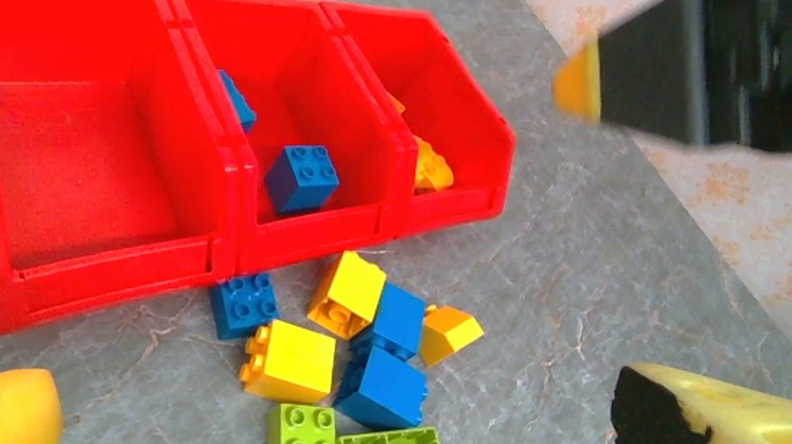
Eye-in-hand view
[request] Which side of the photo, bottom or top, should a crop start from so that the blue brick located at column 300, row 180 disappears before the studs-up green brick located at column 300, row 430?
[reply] top
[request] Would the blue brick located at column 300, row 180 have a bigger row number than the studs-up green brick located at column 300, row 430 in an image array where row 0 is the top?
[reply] no
